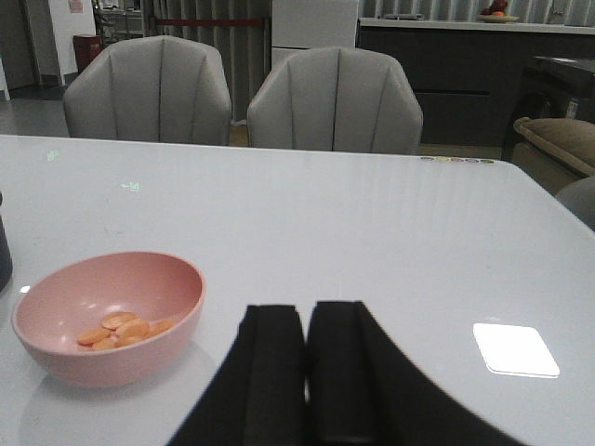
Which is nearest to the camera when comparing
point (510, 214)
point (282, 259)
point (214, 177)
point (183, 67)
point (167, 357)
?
point (167, 357)

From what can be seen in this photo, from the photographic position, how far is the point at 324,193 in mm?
704

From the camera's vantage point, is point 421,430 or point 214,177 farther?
point 214,177

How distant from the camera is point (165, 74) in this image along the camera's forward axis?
1.38 metres

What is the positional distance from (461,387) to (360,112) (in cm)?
103.4

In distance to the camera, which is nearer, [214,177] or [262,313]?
[262,313]

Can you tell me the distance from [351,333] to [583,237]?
609mm

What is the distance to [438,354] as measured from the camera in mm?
383

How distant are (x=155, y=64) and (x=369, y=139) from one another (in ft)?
2.22

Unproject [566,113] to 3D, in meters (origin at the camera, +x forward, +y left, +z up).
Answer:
(1.654, -0.973, 0.353)

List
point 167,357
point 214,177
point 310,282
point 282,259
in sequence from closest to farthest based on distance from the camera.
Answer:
point 167,357 < point 310,282 < point 282,259 < point 214,177

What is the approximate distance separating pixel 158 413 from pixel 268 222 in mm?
318

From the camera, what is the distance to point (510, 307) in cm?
45.0

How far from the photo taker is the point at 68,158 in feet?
2.69

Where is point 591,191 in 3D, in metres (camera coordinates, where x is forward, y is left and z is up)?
(0.664, -0.427, 0.029)

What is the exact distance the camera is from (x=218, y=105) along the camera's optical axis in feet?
4.18

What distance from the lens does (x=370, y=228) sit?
0.60 m

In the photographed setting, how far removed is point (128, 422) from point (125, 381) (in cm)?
2.8

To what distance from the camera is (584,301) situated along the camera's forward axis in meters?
0.46

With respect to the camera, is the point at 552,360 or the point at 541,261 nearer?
the point at 552,360

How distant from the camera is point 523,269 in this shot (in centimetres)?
51.7

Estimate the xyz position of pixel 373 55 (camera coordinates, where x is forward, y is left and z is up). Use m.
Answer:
(1.303, -0.222, 0.445)

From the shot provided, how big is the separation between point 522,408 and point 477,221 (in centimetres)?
33.4
